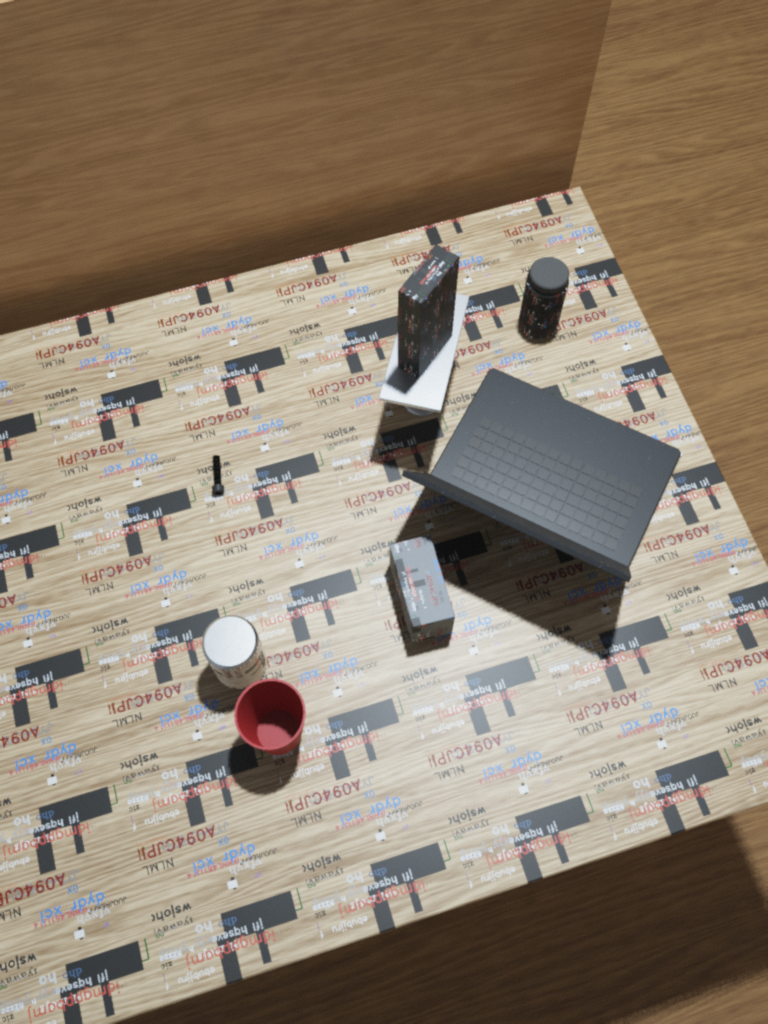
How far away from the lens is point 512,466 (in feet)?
5.043

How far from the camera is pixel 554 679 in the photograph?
141.8cm

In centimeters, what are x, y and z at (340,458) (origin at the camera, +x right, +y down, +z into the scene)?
(-6.6, -8.1, 155.8)

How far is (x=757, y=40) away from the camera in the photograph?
2.845 meters

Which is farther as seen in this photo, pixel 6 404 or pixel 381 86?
pixel 6 404

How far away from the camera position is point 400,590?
1420 millimetres

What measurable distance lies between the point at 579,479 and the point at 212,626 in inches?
22.98

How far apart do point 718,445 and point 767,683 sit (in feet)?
3.385

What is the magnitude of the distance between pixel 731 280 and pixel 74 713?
1899 mm

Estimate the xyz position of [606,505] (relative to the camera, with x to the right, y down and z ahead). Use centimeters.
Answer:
(32.8, -1.0, 151.0)

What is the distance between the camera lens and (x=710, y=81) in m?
2.785

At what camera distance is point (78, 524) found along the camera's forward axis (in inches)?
59.75

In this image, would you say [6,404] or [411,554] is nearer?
[411,554]

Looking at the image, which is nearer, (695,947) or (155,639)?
(155,639)

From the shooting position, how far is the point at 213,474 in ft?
5.047

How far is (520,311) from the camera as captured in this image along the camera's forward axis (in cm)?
161.8

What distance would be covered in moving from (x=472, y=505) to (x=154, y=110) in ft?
2.294
